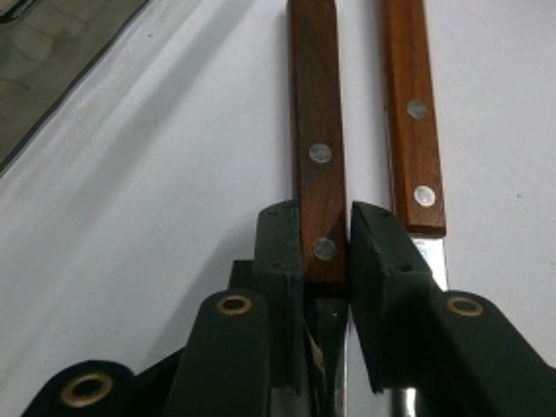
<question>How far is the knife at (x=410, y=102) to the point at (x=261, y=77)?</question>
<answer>4.7 centimetres</answer>
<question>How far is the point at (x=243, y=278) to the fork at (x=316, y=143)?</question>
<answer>3.8 centimetres</answer>
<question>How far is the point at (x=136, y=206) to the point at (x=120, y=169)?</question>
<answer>1.2 centimetres</answer>
